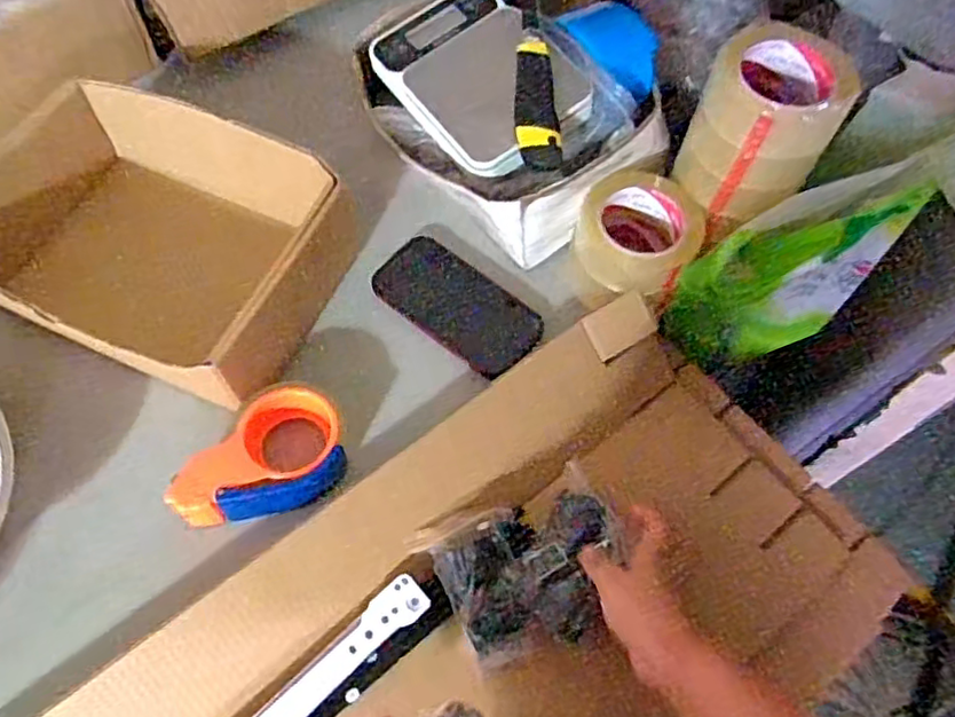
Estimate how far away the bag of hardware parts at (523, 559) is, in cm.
58.0
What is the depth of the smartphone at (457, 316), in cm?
68.8
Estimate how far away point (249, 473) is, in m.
0.562
